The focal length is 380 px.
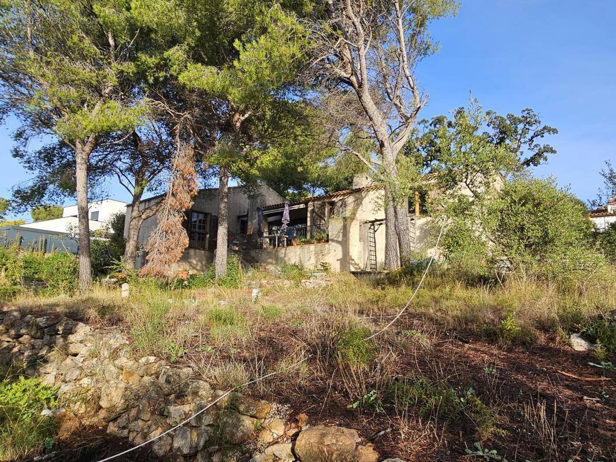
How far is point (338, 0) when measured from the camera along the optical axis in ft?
41.9

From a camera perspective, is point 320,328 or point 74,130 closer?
point 320,328

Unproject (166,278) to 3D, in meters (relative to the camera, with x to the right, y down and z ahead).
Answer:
(-4.40, 1.47, 11.69)

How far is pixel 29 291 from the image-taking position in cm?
970

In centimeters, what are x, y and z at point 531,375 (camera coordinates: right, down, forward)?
(221, 143, 372)

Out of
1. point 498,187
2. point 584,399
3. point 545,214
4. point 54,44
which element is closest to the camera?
point 584,399

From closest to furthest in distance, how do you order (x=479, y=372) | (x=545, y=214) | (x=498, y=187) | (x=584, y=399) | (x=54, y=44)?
1. (x=584, y=399)
2. (x=479, y=372)
3. (x=545, y=214)
4. (x=498, y=187)
5. (x=54, y=44)

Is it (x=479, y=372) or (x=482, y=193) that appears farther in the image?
(x=482, y=193)

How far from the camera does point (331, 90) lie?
13617 millimetres

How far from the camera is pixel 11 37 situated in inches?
453

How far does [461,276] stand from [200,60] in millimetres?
11326

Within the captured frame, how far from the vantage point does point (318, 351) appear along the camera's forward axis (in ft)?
14.9

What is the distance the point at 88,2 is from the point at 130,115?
440 centimetres

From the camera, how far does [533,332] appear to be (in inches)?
184

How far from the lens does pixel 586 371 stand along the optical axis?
3805 mm

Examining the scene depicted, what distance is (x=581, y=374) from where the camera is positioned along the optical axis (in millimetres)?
3746

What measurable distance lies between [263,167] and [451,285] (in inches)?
342

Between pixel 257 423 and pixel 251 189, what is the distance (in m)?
14.5

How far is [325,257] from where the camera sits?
55.6ft

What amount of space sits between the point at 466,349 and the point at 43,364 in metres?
6.93

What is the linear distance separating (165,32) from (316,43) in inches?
194

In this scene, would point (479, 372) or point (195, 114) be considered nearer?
point (479, 372)

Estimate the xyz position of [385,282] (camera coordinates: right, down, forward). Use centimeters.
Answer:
(201, 135, 977)
